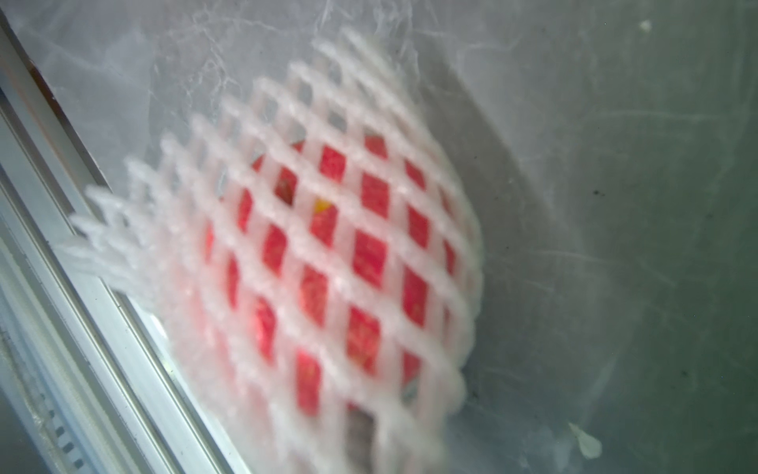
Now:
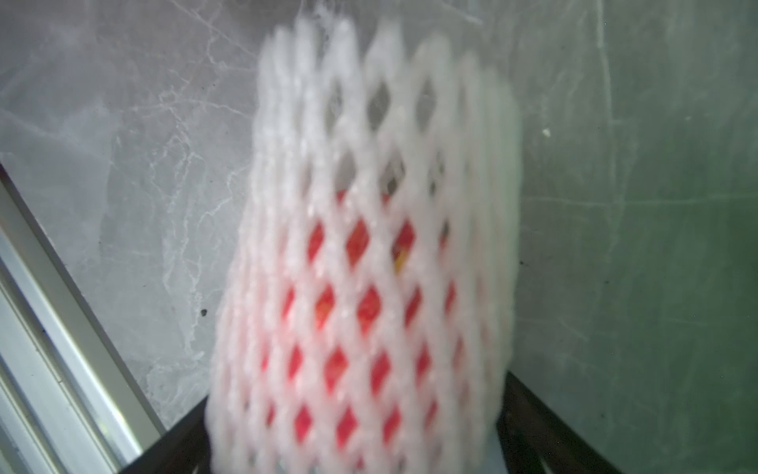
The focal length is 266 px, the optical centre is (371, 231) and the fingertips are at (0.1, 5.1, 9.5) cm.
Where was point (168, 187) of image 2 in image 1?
[204, 115]
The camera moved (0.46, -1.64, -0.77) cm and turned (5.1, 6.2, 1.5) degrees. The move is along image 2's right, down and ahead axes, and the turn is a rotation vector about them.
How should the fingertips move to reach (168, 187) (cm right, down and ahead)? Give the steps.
Match in image 1: (204, 115)
Lens distortion: small, but non-square pixels can throw off triangulation
Estimated depth ≈ 11.8 cm
Right of the camera ≈ -9.0 cm
Down from the camera ≈ -1.8 cm
Offset = (right, down, depth) - fingertips = (-9.0, -1.8, 11.8) - (0.1, 5.1, 9.5) = (-9.1, -6.9, 2.3) cm
Between the fingers? no
